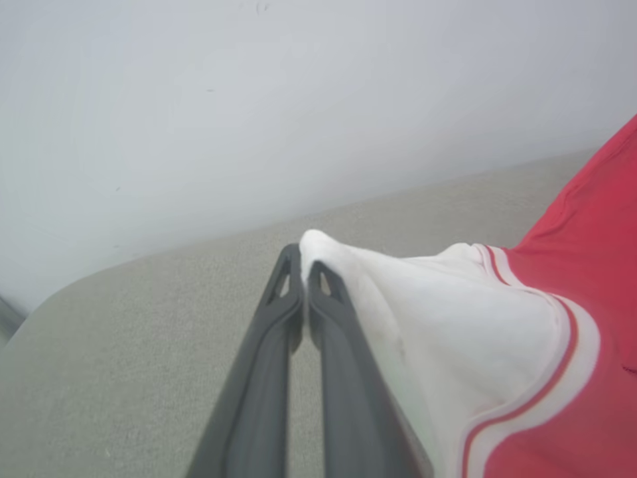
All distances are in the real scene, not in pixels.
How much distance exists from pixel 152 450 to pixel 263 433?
0.241 metres

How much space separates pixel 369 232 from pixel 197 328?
0.714ft

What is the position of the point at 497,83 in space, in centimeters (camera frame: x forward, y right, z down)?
(55.3, 32.0, -27.5)

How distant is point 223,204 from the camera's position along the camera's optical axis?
608mm

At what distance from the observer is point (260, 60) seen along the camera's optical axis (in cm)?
48.3

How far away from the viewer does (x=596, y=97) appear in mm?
594

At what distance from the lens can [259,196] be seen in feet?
1.994

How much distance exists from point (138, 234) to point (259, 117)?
0.328 m

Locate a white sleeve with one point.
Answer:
[428,298]

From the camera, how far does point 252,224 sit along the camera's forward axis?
0.638 meters

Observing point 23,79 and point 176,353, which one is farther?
point 23,79

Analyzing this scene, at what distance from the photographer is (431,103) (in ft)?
1.827

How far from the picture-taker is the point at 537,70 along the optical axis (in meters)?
0.550

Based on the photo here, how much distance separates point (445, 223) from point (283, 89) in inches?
12.98

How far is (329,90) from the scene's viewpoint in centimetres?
52.0

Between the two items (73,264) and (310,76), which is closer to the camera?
(310,76)

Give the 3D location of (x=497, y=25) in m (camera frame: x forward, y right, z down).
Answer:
(0.500, 0.293, -0.348)

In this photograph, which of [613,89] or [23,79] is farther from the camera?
[613,89]

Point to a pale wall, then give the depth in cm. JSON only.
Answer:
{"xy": [229, 100], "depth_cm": 50.8}
